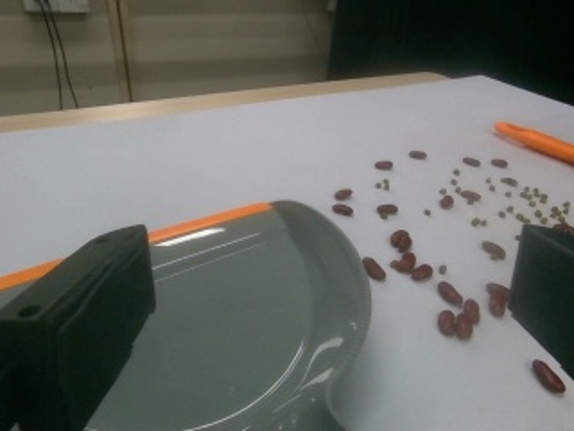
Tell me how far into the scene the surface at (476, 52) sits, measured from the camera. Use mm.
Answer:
1079 mm.
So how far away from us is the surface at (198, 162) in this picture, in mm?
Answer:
322 mm.
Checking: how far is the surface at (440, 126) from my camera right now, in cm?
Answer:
44.2 cm.
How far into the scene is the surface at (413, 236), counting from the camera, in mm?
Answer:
266 mm.
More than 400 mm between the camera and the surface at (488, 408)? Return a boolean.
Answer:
False
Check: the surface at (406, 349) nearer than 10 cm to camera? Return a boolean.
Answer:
False
